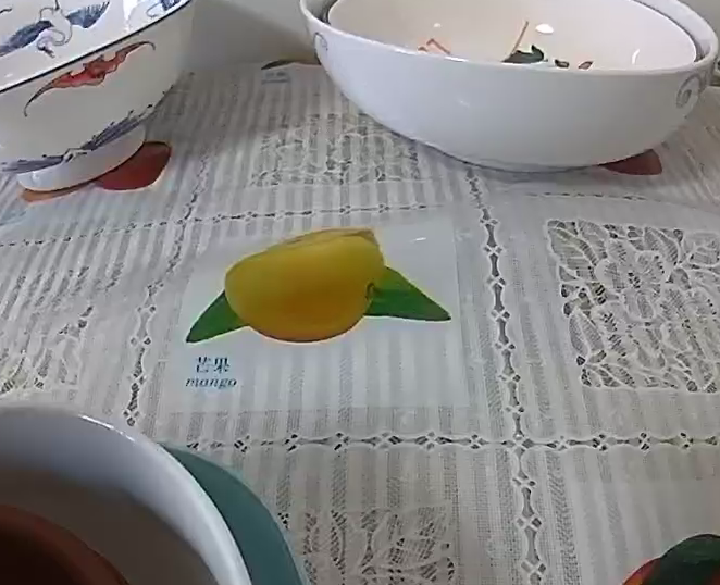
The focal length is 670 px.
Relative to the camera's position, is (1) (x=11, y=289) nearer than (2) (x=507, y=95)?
No

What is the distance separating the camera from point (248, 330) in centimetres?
22.6

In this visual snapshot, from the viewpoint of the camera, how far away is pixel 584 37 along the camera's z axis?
0.35 metres

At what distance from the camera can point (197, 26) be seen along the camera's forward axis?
40.6cm

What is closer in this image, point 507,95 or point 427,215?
point 507,95

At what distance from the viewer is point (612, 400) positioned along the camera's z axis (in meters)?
0.20

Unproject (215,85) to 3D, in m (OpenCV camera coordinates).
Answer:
(-0.082, -0.131, 0.396)

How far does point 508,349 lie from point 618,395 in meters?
0.04

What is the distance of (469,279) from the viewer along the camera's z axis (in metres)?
0.24

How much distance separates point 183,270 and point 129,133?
0.12 m

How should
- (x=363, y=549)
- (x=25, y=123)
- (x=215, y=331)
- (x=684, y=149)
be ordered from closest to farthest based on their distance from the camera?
(x=363, y=549), (x=215, y=331), (x=25, y=123), (x=684, y=149)

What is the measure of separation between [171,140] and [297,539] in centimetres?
24.4

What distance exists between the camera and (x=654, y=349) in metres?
0.22

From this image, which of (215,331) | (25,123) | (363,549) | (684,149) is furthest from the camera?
(684,149)

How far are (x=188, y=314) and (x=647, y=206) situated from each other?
195 millimetres

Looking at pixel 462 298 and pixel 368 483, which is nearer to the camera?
pixel 368 483

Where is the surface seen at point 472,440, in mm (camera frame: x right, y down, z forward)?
(34, 42, 193)

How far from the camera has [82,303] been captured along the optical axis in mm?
249

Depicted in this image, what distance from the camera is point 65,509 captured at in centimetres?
12.1

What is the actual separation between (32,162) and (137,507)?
225 mm

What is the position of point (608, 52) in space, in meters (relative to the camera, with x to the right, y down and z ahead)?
(0.138, -0.140, 0.341)

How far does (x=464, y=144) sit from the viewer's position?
0.895 feet

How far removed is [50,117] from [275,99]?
140 mm
